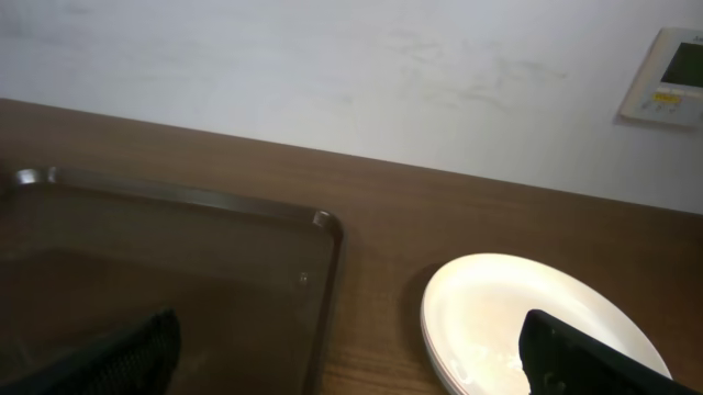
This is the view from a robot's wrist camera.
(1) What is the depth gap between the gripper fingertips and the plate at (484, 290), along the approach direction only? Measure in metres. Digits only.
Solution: 0.208
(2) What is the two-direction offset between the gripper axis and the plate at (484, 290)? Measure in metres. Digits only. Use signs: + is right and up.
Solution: 0.132, -0.157
